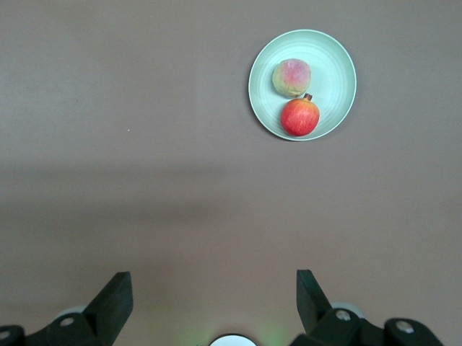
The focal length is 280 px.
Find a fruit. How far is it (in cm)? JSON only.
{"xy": [292, 72], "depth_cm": 53.9}
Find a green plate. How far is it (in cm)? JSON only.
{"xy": [333, 86], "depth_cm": 59.8}
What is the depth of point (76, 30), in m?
0.590
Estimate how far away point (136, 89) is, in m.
0.609
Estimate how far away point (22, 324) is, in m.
0.715
